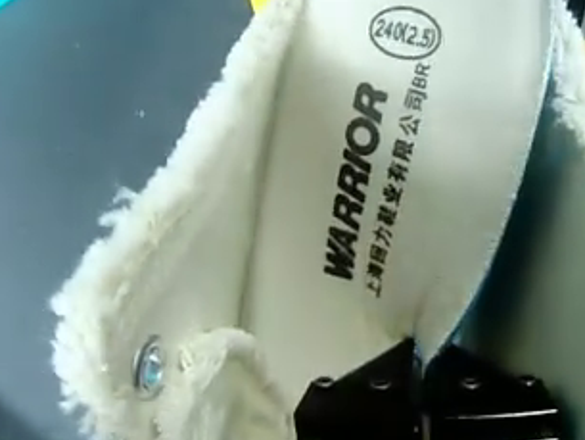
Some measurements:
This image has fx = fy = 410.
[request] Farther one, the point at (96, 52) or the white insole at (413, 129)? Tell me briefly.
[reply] The point at (96, 52) is further away.
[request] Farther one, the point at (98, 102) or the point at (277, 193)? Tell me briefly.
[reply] The point at (98, 102) is further away.
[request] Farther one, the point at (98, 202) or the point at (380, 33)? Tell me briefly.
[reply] The point at (98, 202) is further away.
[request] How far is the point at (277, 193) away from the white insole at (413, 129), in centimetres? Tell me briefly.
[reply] 3.7cm or so.
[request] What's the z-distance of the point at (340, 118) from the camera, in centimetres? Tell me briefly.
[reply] 9.0cm or so.
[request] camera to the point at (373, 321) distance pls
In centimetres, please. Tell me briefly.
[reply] 10.1cm, roughly.
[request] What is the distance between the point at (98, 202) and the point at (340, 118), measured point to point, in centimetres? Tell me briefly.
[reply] roughly 13.5cm
